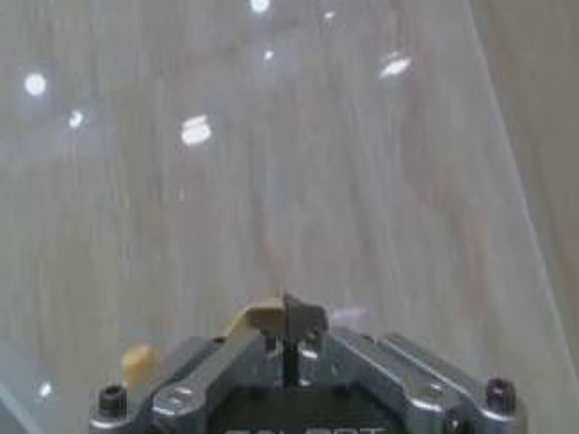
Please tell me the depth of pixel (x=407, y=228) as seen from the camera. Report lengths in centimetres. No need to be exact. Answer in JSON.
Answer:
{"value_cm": 70}
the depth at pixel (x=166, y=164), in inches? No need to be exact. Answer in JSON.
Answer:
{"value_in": 29}
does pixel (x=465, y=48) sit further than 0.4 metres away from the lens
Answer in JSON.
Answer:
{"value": true}
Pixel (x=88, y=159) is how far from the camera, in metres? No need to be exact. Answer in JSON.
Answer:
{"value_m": 0.75}
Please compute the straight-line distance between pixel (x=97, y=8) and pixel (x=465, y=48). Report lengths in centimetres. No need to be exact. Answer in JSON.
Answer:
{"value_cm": 50}
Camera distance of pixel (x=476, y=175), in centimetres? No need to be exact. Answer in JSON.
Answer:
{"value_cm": 70}
